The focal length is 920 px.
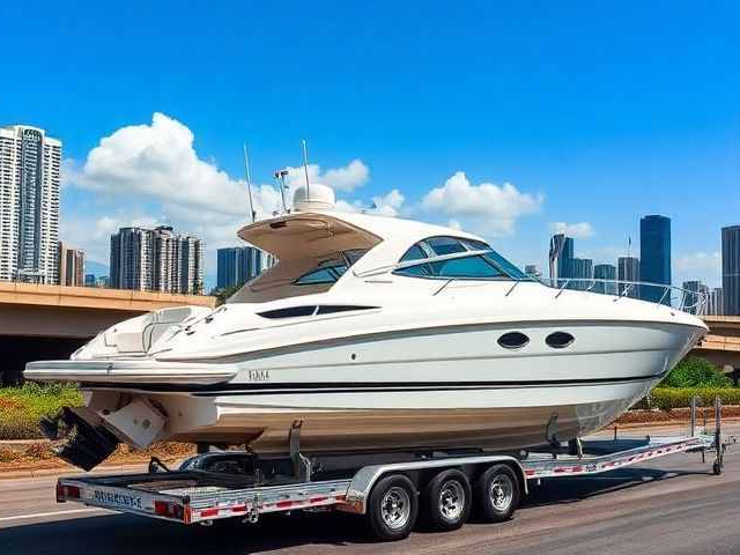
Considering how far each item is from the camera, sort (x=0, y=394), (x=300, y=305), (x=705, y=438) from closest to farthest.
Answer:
(x=300, y=305), (x=705, y=438), (x=0, y=394)

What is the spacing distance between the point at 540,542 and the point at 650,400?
2362cm

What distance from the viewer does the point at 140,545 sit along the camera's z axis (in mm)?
9385

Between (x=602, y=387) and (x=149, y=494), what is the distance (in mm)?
6085

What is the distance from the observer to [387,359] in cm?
959

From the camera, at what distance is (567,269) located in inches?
497

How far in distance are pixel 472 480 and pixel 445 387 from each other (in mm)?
1182

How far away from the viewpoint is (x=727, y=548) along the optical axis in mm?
9176

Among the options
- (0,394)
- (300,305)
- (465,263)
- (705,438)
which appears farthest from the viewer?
(0,394)

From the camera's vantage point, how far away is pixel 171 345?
857cm

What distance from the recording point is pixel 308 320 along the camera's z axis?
9.11m

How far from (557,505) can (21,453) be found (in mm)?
9883

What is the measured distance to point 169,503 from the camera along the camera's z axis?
8.12 meters

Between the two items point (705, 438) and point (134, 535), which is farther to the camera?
point (705, 438)

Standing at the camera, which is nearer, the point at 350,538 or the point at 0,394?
the point at 350,538

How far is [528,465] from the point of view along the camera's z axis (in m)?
10.9

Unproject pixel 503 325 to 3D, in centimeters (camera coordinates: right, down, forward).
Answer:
(151, 54, 1052)

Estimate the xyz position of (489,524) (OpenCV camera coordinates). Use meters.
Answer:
(1.35, 2.78, 10.45)

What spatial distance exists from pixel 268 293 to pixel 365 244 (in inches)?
58.7

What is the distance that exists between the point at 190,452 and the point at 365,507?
407 inches

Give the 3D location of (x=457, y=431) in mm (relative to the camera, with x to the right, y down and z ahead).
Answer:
(1007, 1783, 10697)

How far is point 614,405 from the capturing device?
12.3 meters

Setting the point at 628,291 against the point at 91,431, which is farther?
the point at 628,291
